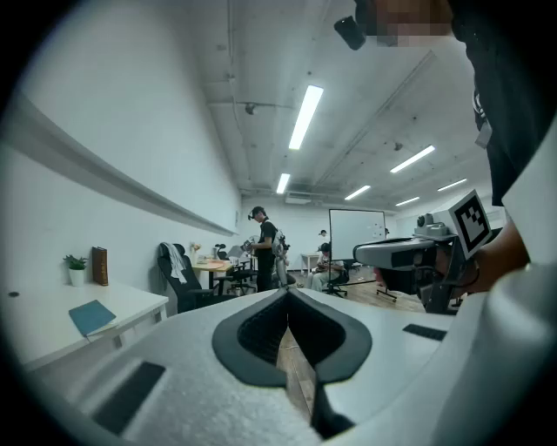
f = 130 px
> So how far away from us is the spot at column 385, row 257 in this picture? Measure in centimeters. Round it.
14 cm
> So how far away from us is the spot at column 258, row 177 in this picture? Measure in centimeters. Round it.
429 cm
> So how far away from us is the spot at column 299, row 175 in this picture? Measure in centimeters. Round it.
432 cm
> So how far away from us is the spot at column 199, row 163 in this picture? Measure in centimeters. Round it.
171 cm
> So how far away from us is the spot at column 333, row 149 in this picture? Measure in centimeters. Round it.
302 cm
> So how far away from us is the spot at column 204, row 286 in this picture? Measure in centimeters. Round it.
225 cm
